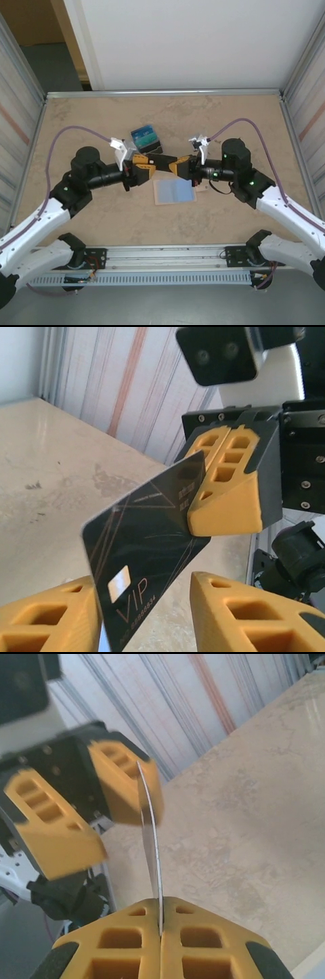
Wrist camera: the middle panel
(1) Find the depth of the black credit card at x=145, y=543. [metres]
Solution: 0.100 metres.
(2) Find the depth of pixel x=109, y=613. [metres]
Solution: 0.086 metres.
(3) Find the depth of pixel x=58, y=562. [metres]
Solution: 0.386 metres.
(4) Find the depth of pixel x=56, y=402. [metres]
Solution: 0.843 metres.
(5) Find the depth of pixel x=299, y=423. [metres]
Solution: 0.163 metres.
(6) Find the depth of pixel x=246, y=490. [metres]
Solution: 0.128 metres.
